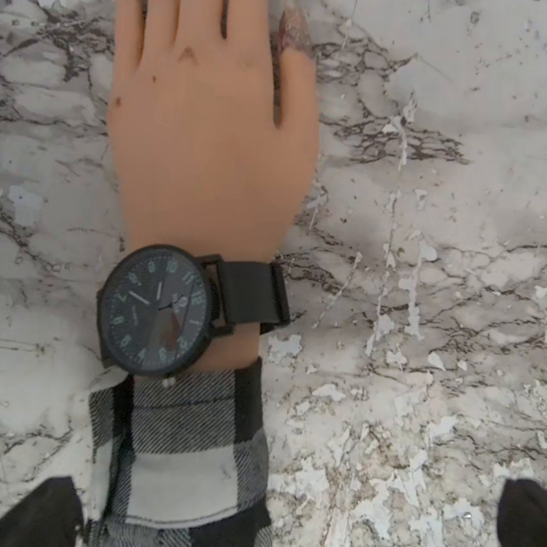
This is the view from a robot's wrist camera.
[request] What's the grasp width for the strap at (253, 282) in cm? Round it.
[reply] 2cm
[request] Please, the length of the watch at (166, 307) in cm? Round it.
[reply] 7cm
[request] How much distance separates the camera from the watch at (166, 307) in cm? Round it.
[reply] 14cm
